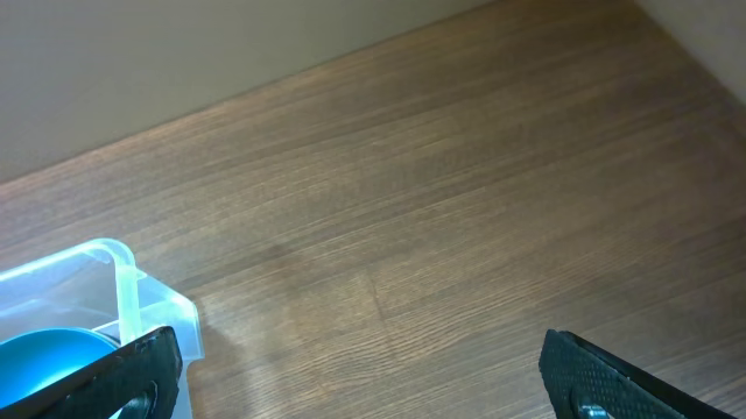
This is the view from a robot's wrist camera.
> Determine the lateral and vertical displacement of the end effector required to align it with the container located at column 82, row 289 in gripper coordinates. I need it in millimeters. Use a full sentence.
To center the container located at column 82, row 289 on the tool axis, the gripper moves 244 mm to the left and 123 mm down.
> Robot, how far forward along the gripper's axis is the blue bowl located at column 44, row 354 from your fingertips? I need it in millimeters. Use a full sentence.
The blue bowl located at column 44, row 354 lies ahead of the gripper tips, along the gripper axis, by 174 mm.
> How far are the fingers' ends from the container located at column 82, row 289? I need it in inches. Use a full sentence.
The container located at column 82, row 289 lies roughly 13.0 in from the fingertips.
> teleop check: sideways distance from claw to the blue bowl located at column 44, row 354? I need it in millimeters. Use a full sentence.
Relative to the jaws, the side-to-side position of the blue bowl located at column 44, row 354 is 288 mm to the left.
